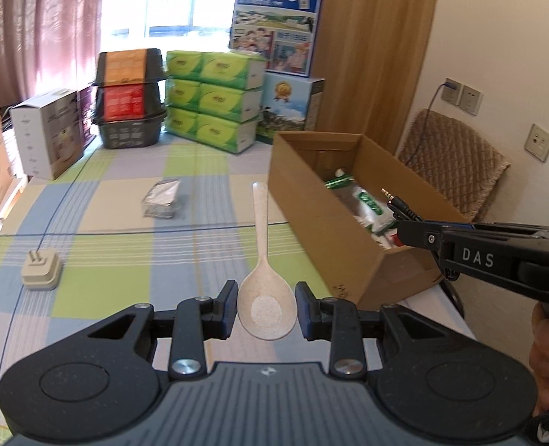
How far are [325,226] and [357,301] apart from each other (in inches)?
4.33

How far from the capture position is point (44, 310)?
0.873ft

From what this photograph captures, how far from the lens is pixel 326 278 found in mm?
388

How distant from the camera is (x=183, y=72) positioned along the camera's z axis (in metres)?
0.608

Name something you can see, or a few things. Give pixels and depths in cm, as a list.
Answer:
- silver foil packet [162,199]: 44.6 cm
- checked tablecloth [125,251]: 38.4 cm
- open brown cardboard box [310,206]: 40.9 cm
- speckled cream plastic spoon [263,280]: 15.7 cm
- beige plug adapter [40,271]: 28.2 cm

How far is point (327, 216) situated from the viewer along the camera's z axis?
364mm

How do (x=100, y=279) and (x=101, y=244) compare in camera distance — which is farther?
(x=101, y=244)

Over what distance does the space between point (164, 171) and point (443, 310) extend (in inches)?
24.11

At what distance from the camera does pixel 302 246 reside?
0.456 metres

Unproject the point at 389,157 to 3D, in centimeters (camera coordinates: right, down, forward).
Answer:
(22.7, -12.9, 50.4)

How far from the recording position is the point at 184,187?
539mm

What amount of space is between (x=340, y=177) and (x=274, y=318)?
512mm

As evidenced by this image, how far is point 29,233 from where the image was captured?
1.168 feet

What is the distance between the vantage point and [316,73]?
77.2 cm

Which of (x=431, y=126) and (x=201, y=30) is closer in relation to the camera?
(x=431, y=126)

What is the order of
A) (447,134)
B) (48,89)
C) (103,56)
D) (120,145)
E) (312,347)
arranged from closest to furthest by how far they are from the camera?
(312,347)
(103,56)
(120,145)
(447,134)
(48,89)

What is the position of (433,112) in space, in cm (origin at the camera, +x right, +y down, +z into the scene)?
(56.9, -39.0, 81.1)

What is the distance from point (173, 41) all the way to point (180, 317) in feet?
6.021
